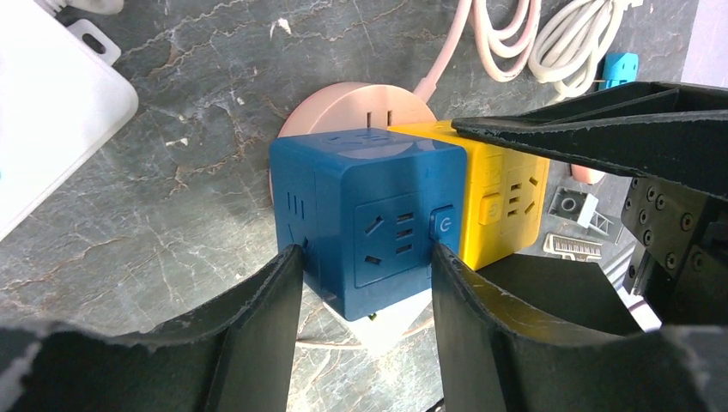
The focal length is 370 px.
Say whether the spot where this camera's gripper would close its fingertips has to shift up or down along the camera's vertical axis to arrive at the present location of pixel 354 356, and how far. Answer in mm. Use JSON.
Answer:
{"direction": "down", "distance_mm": 89}

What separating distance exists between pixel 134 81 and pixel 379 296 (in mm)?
129

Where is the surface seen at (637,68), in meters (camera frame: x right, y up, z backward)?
(0.307, 0.160, -0.422)

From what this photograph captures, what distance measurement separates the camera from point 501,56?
0.833 ft

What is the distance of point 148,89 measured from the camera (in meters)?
0.151

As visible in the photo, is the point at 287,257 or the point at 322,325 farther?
the point at 322,325

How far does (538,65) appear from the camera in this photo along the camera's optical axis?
277 mm

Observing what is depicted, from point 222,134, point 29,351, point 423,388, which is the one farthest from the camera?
point 423,388

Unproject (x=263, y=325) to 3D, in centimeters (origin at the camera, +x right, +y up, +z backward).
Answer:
(-2.6, -2.9, -9.0)

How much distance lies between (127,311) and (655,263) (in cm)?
23.3

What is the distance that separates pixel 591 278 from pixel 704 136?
0.300 ft

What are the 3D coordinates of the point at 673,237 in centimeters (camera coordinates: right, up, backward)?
(10.9, -1.1, -13.2)

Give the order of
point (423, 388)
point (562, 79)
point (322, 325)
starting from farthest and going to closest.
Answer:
point (423, 388), point (562, 79), point (322, 325)

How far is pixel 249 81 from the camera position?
17.4 centimetres

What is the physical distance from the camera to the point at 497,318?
0.256 feet

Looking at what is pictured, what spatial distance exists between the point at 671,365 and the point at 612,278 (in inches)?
25.06

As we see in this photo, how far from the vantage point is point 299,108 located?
18.8 centimetres

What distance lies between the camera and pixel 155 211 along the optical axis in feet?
0.542

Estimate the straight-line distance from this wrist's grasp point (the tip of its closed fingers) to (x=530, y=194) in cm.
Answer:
8.4

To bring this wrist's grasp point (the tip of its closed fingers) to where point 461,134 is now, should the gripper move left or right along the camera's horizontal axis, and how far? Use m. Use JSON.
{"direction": "right", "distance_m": 0.040}

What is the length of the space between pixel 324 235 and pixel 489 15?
0.216 meters

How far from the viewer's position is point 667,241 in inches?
5.32

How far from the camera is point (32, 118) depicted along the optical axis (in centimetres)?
11.0

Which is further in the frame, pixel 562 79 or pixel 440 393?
pixel 440 393

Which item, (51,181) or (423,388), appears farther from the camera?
(423,388)

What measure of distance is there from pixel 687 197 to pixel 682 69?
20.87 inches

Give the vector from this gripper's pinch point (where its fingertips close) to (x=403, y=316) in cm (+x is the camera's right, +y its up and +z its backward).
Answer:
(2.3, -5.1, -8.9)
